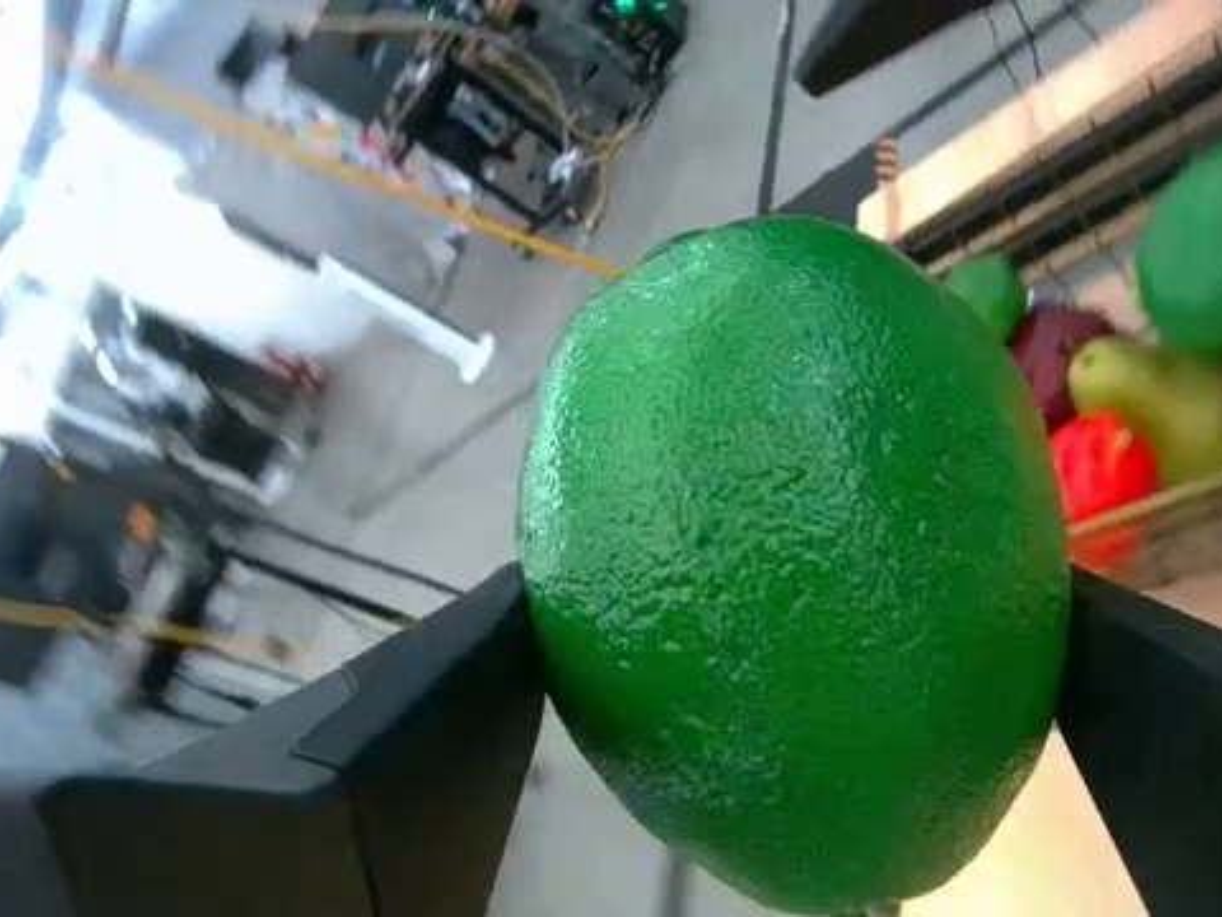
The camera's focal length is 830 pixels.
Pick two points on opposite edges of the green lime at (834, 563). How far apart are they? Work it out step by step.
True size ≈ 6.0 cm
Endpoints: (531, 617), (1063, 524)
Size in pixels = √((1063 − 531)² + (617 − 524)²) = 540 px
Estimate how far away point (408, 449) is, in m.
4.750
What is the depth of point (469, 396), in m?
4.388
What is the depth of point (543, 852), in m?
2.096
